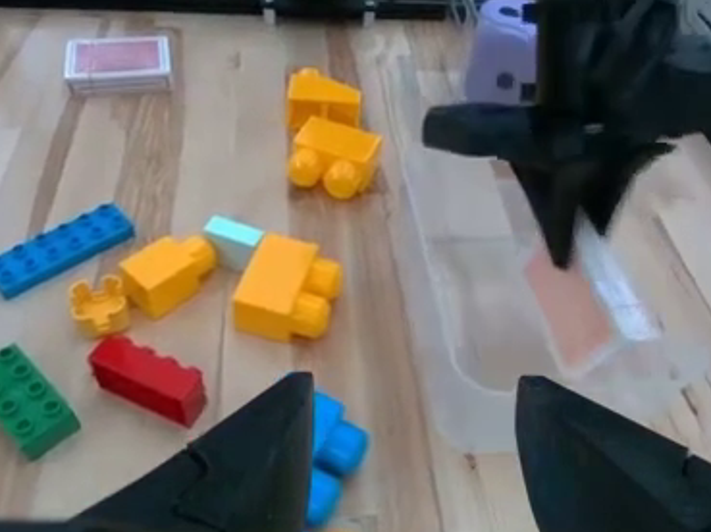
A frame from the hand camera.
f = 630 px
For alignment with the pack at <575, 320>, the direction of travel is right.
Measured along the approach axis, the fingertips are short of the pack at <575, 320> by 247 mm.
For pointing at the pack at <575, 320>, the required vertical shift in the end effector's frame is down.
